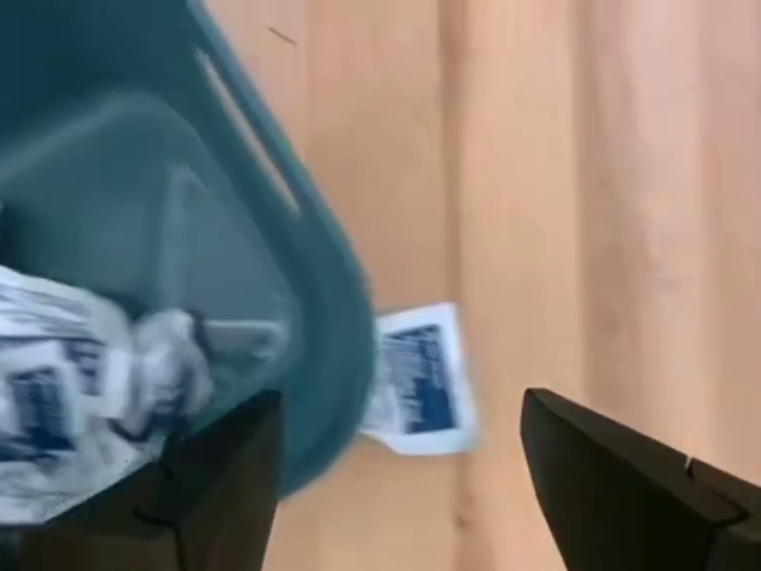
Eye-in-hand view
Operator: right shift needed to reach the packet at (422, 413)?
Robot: yep
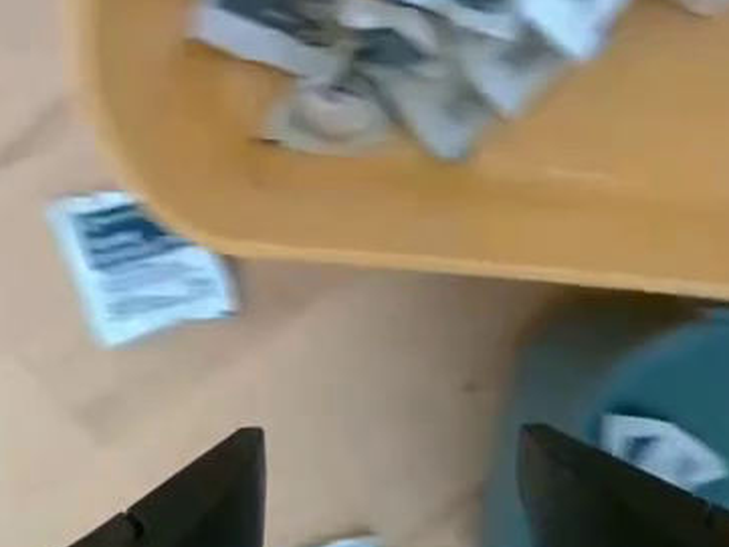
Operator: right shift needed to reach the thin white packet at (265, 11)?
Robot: nope
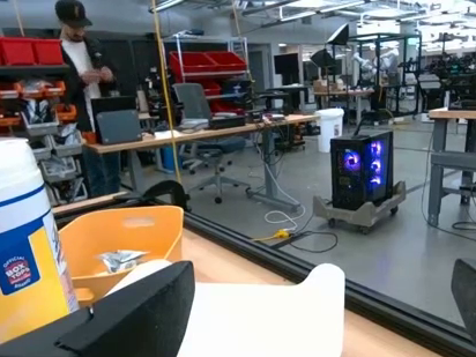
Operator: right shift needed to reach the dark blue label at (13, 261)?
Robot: nope
